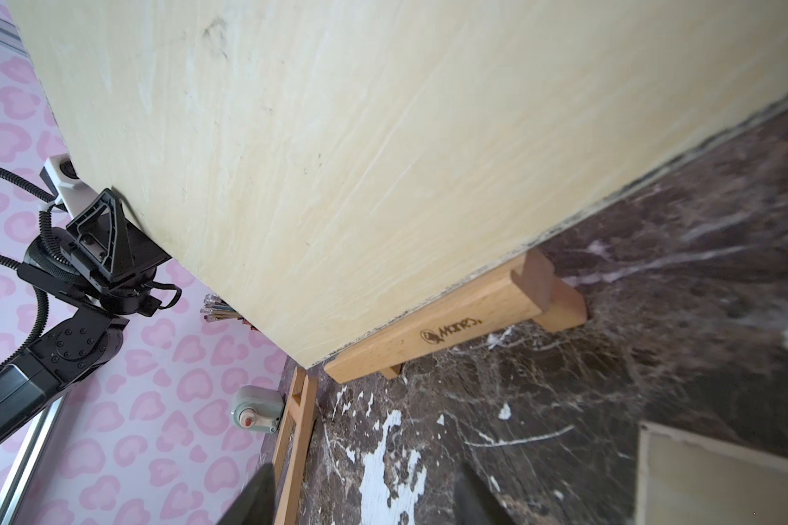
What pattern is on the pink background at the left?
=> Pink hearts
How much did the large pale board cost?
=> The photo can't tell us what the board cost.
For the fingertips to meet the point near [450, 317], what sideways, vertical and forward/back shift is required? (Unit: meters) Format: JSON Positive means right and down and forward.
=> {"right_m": 0.040, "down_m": -0.006, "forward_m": 0.056}
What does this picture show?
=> A large pale board is held by a wooden support over a dark, marble-look surface, with a black robot arm at the left in front of a pink patterned background.
